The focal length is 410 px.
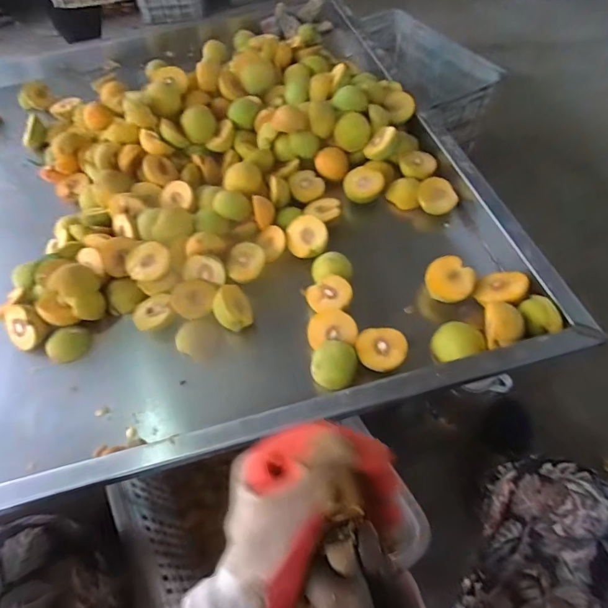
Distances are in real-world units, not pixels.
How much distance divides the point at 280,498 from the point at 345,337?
262mm

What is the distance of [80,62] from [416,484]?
4.232 ft

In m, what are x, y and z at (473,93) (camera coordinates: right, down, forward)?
(0.493, -0.612, 1.188)

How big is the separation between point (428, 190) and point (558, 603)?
1.736 ft

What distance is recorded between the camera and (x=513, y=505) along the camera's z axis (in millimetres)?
380

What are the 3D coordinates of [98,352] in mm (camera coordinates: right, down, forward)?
(-286, 67, 569)

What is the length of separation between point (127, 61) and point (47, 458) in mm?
1018

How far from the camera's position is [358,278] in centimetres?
73.5

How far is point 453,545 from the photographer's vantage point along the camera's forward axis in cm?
73.6

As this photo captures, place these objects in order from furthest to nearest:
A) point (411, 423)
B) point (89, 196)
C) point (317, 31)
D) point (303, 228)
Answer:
point (317, 31)
point (411, 423)
point (89, 196)
point (303, 228)

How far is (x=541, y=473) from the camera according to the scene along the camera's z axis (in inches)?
15.12

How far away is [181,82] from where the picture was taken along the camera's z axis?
74.1 cm

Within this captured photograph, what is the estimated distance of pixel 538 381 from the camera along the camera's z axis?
2.899 feet

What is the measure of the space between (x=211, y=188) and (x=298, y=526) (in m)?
0.537

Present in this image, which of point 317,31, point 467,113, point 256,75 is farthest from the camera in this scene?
point 467,113

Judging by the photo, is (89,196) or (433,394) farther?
(433,394)

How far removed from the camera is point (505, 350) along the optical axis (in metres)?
0.463

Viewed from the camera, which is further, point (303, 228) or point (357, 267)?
point (357, 267)

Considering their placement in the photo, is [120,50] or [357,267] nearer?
[357,267]

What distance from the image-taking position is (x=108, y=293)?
0.586 metres

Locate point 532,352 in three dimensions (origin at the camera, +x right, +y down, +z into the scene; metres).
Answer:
(0.254, 0.053, 0.453)

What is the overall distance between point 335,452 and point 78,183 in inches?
28.34

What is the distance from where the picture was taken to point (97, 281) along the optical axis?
575mm
